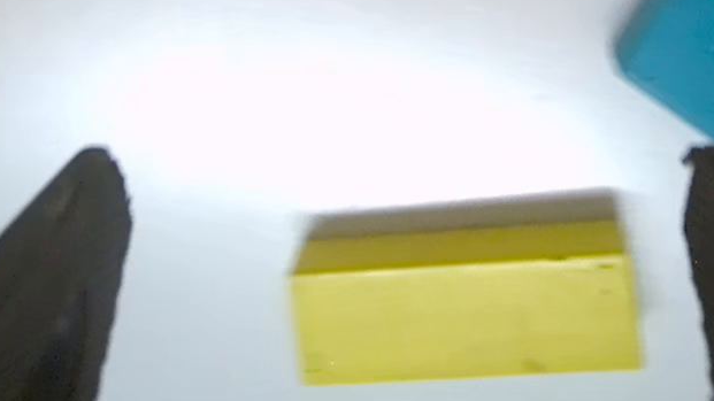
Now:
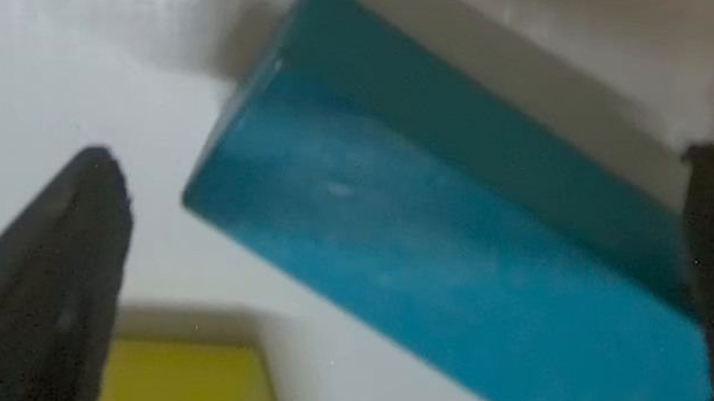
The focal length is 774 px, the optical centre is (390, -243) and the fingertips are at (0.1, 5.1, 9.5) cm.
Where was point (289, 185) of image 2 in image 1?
[680, 44]
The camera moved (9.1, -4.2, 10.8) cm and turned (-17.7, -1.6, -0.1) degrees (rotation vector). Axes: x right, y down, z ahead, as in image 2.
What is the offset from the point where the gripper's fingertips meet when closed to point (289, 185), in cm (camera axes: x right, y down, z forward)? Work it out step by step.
Same point in image 1: (680, 44)
Lens distortion: small
Corrected for the turn = (680, 44) rotated by (17.7, 1.6, 0.1) degrees = (686, -205)
Shift in x = 686 - 289 = 397 px
Pixels from centre = 686 - 390 = 296 px
Depth = (focal length × move right - pixels from centre × move ahead) / shift = (774 × 9.1 - 296 × 10.8) / 397 = (7043.4 - 3196.8) / 397 = 3846.6 / 397 = 9.7 cm
Right of the camera ≈ -1.3 cm
Down from the camera ≈ 5.0 cm
Offset = (right, down, depth) - fingertips = (-1.3, 5.0, 9.7) - (0.1, 5.1, 9.5) = (-1.4, -0.1, 0.2) cm
Between the fingers? yes
